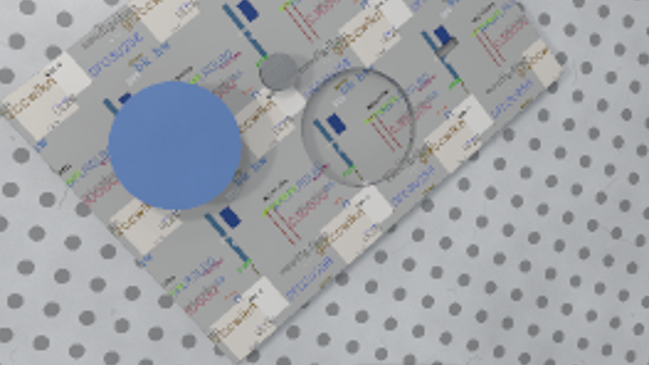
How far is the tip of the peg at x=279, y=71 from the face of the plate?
8 mm
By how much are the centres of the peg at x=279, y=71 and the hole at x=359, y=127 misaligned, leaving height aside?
44 mm
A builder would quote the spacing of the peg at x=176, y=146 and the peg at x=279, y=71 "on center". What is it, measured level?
52 mm
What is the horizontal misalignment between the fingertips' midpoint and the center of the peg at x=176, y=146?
41 mm
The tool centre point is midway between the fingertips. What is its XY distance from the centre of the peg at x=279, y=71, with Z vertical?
65 mm
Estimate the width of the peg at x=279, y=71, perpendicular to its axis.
16 mm
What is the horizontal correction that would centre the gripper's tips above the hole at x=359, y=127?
66 mm
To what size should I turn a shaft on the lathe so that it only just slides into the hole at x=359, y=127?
54 mm
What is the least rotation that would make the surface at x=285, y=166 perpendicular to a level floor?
90 degrees
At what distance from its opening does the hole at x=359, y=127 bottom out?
6 mm
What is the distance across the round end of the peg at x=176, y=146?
51 mm
